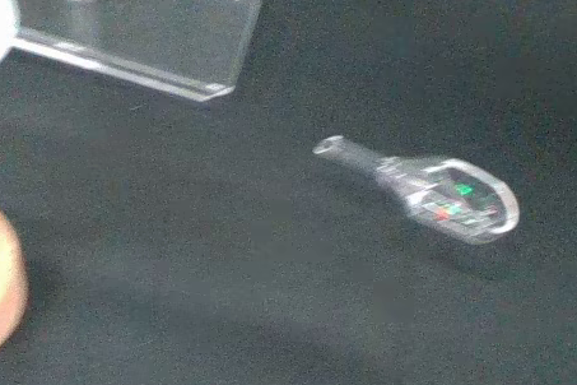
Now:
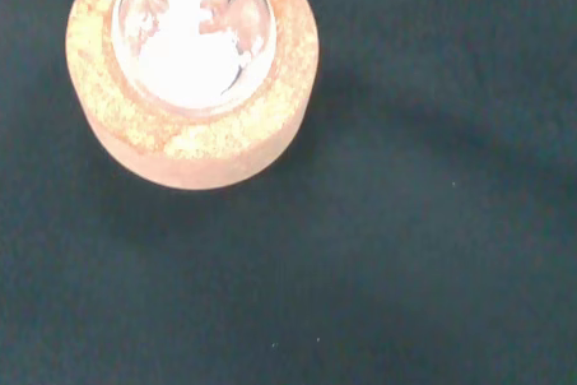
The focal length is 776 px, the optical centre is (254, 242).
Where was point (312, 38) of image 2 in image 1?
[11, 248]
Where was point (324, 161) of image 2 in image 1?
[41, 341]
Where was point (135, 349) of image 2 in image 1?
out of view
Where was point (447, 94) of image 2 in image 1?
[137, 280]
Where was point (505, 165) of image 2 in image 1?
[185, 325]
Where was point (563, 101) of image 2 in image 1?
[224, 274]
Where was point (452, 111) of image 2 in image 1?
[142, 291]
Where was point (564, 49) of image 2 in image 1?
[221, 239]
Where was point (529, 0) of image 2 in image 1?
[192, 209]
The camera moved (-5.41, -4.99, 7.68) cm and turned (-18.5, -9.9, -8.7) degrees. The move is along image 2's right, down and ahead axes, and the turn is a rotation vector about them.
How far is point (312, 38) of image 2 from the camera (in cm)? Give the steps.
Same point in image 1: (11, 248)
Lens distortion: small
With the camera's turn undone = (11, 248) rotated by (18.5, 9.9, 8.7) degrees = (164, -34)
Disparity in x = 164 − 312 = -148 px
Pixels from centre = 164 − 254 = -90 px
Depth = (focal length × move right − pixels from centre × move ahead) / disparity = (776 × (-5.41) − (-90) × 7.68) / (-148) = (-4198.16 − (-691.2)) / (-148) = -3506.96 / (-148) = 23.7 cm
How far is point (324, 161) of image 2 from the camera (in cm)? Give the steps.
Same point in image 1: (41, 341)
Lens distortion: small
With the camera's turn undone = (41, 341) rotated by (18.5, 9.9, 8.7) degrees = (185, 66)
Disparity in x = 185 − 324 = -139 px
Pixels from centre = 185 − 254 = -69 px
Depth = (focal length × move right − pixels from centre × move ahead) / disparity = (776 × (-5.41) − (-69) × 7.68) / (-139) = (-4198.16 − (-529.92)) / (-139) = -3668.24 / (-139) = 26.4 cm
